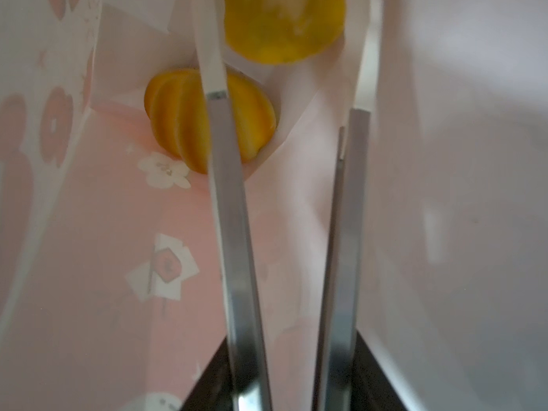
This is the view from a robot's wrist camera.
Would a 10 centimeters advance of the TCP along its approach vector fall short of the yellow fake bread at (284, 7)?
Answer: no
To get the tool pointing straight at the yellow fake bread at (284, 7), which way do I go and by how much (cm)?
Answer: left by 0 / up by 10
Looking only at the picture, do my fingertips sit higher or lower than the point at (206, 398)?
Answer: higher
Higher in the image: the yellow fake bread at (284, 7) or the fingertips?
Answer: the yellow fake bread at (284, 7)
